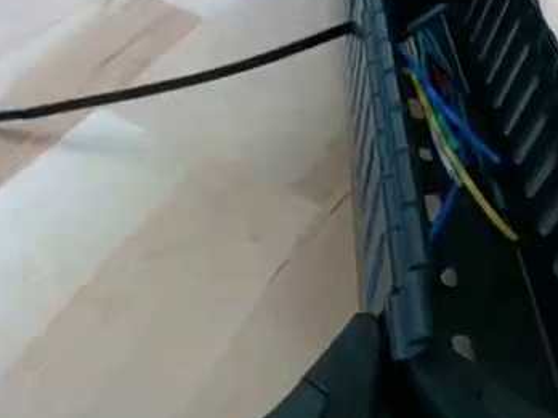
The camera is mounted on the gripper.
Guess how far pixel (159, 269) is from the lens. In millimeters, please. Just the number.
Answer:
176
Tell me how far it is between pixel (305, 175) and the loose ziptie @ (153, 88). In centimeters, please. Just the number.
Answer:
7.5
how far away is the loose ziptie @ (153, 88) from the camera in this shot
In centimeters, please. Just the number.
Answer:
22.6
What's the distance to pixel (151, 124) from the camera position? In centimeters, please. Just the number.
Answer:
21.6
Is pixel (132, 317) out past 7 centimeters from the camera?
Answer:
yes
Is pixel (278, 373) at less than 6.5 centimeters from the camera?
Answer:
no
